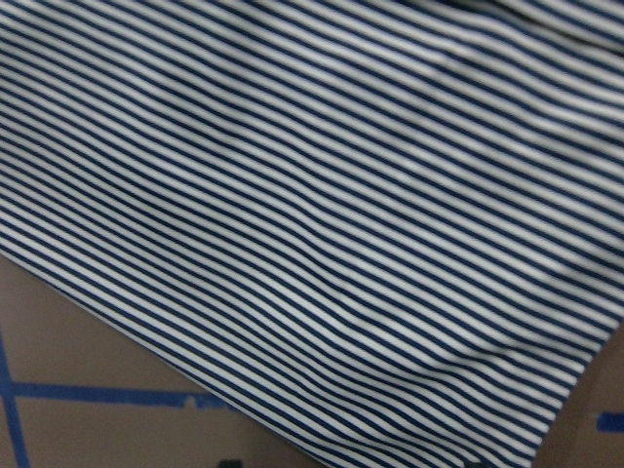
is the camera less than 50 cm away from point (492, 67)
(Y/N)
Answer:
Y
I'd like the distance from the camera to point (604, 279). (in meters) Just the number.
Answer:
0.197
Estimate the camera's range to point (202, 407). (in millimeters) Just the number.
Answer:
254
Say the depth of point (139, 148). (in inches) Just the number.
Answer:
9.0
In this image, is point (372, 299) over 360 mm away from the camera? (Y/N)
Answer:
N
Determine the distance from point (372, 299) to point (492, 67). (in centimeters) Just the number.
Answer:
11.6
